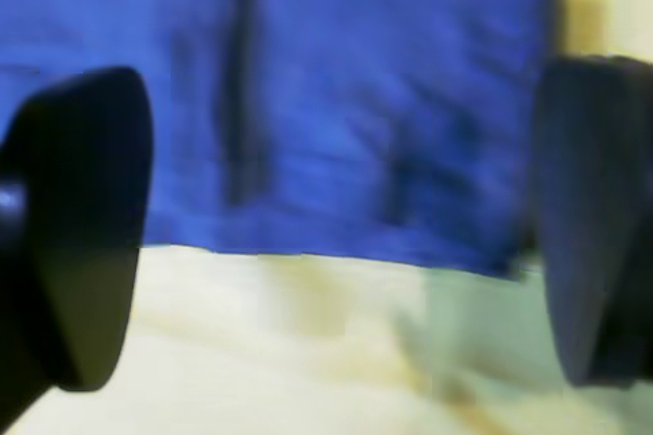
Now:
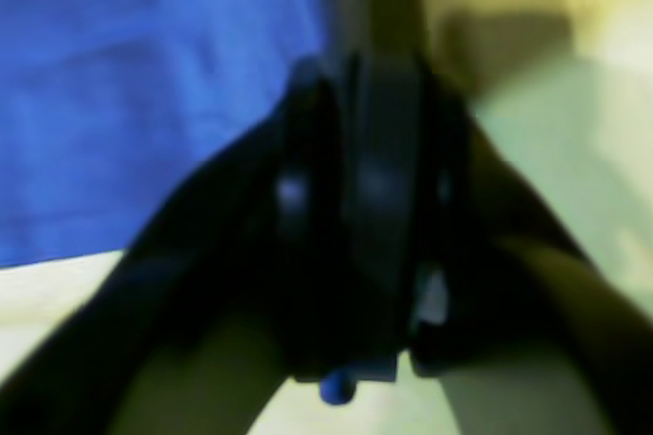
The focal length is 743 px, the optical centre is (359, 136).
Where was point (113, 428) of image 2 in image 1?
on the gripper
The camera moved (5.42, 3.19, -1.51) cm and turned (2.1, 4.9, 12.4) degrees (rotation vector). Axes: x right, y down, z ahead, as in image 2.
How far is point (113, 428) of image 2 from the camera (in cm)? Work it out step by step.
In image 1: it moves with the camera, so can't triangulate
Depth ≈ 6.0 cm
